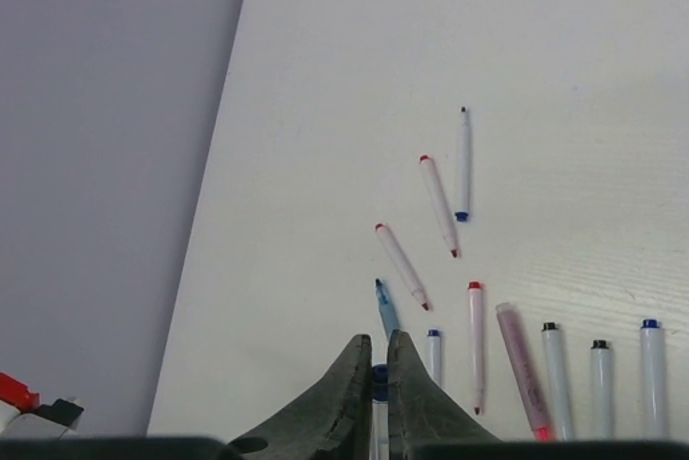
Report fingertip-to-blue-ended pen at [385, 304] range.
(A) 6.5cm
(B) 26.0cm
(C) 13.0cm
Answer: (B)
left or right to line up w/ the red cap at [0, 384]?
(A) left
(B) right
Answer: (A)
